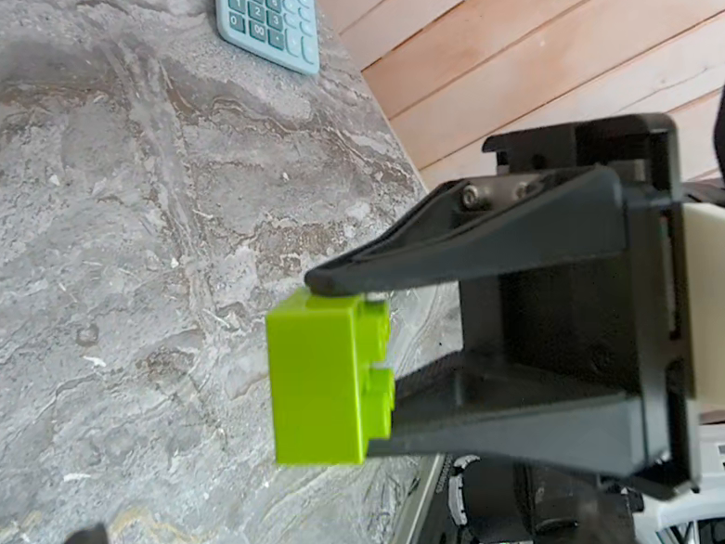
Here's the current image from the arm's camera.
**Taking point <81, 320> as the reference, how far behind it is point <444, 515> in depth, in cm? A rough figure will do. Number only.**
18

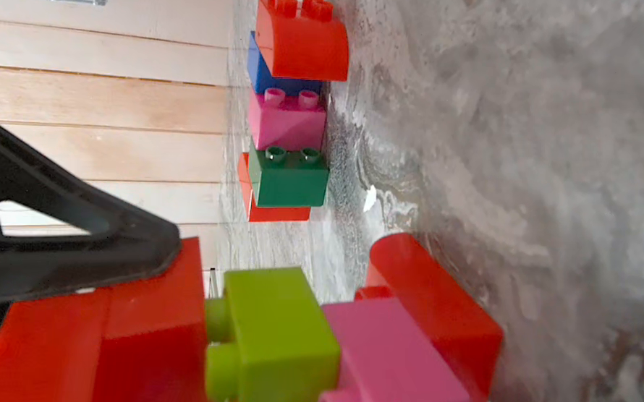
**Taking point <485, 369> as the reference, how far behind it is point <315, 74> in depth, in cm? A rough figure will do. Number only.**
9

